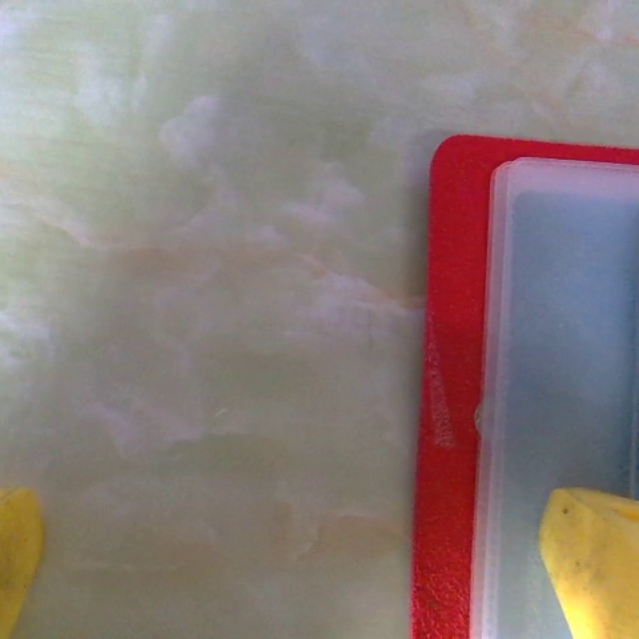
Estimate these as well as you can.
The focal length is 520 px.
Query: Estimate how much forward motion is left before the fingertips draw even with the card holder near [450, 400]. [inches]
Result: approximately 0.4 in
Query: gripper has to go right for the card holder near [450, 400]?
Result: yep
